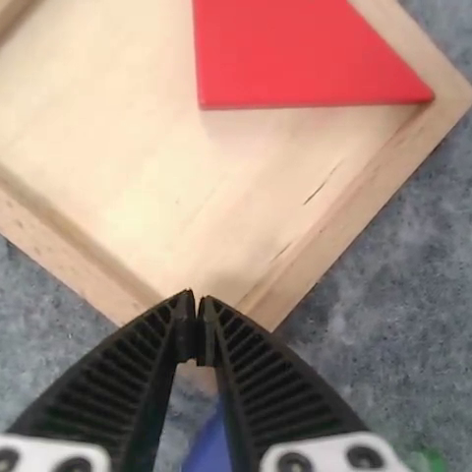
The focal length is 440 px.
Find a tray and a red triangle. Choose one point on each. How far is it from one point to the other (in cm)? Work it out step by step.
Tray: at (25, 226), depth ≈ 12.2 cm
Red triangle: at (299, 53), depth ≈ 12.4 cm
Offset in the image plane ≈ 9.0 cm
Depth offset = 12.4 − 12.2 = 0.2 cm
Straight-line distance = √(offset in the image plane² + depth offset²) = √(9.0² + 0.2²) = 9.0 cm
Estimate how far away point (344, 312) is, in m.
0.145
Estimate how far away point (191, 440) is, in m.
0.144
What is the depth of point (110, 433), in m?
0.079
